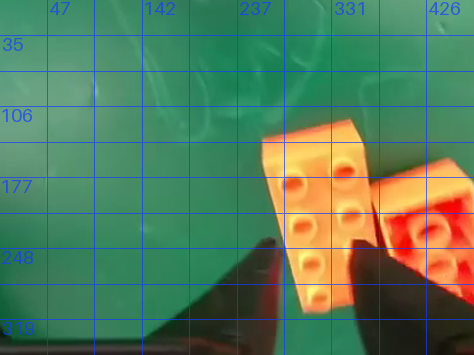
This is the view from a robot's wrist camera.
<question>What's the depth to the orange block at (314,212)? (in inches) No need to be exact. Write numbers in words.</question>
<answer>Five inches</answer>
